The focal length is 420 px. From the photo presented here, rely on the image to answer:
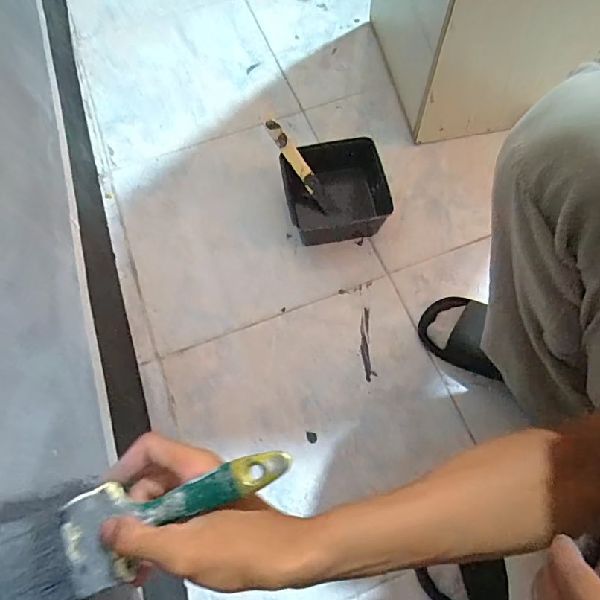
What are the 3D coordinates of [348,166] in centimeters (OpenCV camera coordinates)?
(8.0, -22.3, 71.0)

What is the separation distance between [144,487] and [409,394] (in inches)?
16.66

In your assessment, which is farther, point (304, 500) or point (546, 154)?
point (304, 500)

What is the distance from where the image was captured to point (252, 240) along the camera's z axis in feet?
2.378

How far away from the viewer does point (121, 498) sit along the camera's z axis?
0.290m

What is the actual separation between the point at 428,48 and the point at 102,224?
70.9cm

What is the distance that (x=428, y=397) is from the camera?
62.8 centimetres

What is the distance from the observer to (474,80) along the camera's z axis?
0.676 meters

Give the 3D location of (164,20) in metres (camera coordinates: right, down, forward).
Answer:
(-0.297, -0.611, 0.928)

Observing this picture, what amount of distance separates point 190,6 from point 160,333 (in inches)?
28.50

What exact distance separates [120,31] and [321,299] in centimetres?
75.2

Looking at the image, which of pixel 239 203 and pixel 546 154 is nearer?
pixel 546 154

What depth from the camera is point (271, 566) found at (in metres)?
0.258

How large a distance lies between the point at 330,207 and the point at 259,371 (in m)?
0.303

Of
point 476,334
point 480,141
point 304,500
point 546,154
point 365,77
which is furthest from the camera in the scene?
point 365,77

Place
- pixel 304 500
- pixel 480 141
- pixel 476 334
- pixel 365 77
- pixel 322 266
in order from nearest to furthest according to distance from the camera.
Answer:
1. pixel 304 500
2. pixel 476 334
3. pixel 322 266
4. pixel 480 141
5. pixel 365 77

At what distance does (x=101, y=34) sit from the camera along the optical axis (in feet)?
2.993

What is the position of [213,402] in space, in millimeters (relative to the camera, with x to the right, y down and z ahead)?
(-128, 151, 629)

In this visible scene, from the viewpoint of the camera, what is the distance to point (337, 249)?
2.367 ft

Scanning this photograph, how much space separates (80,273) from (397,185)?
53.3 centimetres

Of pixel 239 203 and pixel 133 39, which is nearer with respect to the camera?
pixel 239 203

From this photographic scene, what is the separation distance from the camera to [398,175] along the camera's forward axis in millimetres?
762

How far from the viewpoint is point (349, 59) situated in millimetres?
857
